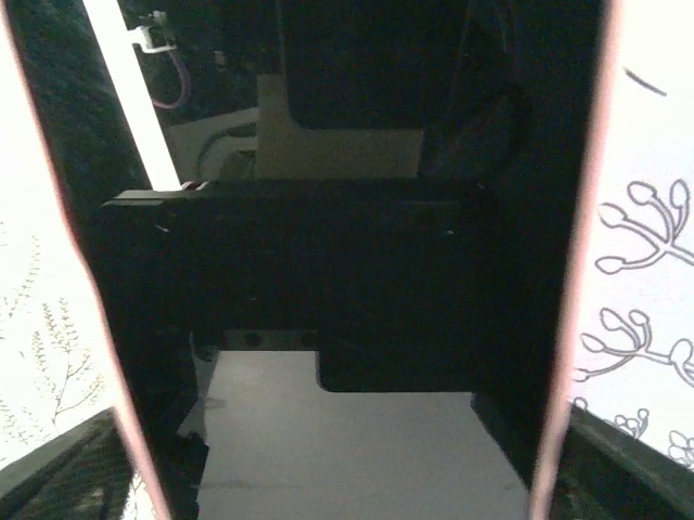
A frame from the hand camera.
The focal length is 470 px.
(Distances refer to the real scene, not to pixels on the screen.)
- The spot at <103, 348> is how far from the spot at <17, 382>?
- About 0.8 in
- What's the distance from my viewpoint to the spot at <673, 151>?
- About 2.9 in
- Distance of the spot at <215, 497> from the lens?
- About 4.0 in
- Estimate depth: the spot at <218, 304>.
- About 3.1 in
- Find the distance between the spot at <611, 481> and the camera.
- About 2.8 in
